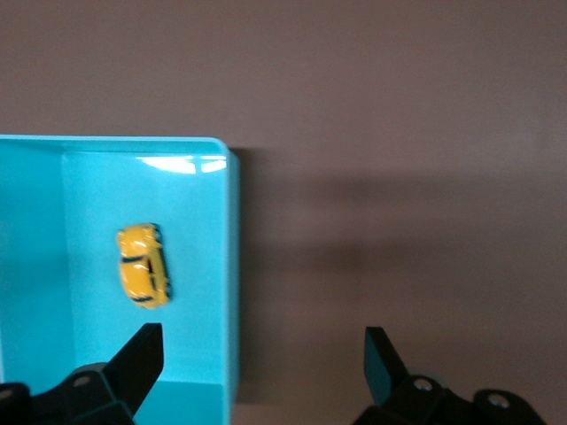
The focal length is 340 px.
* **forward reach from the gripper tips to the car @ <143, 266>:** 0.233 m
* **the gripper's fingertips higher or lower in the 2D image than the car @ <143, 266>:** Lower
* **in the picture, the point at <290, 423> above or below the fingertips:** Below
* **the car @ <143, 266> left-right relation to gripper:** Left
